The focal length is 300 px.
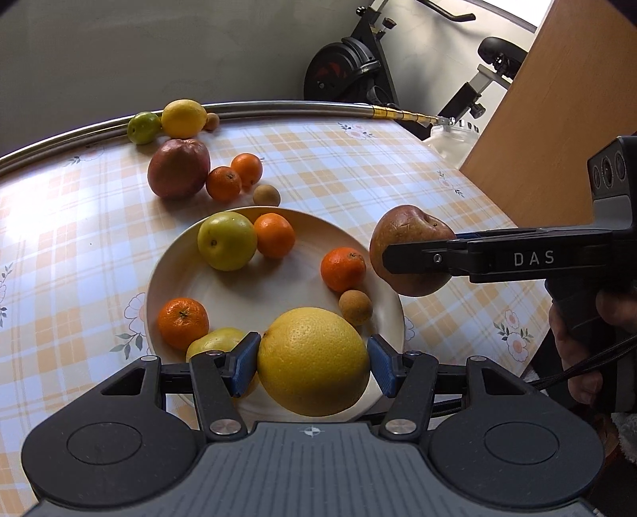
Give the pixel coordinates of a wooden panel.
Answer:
(557, 119)

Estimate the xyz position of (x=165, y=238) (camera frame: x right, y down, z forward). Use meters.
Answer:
(-0.138, -0.028, 0.253)

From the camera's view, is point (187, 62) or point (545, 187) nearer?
point (545, 187)

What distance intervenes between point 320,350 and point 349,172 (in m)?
0.328

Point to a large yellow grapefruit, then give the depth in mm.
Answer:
(314, 360), 114 mm

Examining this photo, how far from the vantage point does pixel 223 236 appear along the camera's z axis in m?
0.216

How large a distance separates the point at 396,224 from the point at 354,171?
0.781ft

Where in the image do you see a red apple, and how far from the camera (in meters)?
(410, 238), 0.184 meters

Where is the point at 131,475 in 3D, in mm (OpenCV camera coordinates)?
(-35, 40, 39)

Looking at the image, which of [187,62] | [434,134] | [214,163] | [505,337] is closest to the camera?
[505,337]

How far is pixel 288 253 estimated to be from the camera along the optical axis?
27.1 centimetres

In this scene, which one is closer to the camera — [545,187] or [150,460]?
[150,460]

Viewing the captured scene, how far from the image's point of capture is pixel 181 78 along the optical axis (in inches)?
42.50

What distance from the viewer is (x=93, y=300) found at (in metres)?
0.196

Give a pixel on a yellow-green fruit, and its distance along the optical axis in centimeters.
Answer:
(215, 340), 16.0 centimeters

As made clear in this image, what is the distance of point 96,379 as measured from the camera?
161 millimetres

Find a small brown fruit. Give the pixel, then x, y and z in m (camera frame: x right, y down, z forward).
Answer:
(355,307), at (0.033, 0.031, 0.233)

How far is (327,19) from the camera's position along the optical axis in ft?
3.729

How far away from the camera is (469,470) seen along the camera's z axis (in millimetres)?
42

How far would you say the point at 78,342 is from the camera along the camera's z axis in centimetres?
17.1

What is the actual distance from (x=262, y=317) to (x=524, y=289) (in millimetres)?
359

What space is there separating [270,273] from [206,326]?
3.24 inches

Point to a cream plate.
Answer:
[223, 294]
